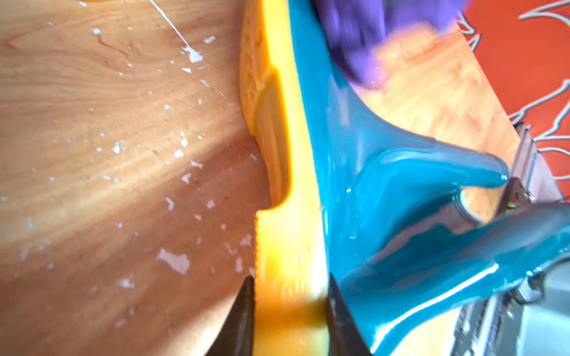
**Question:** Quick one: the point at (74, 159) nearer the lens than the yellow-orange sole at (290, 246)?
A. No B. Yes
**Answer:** A.

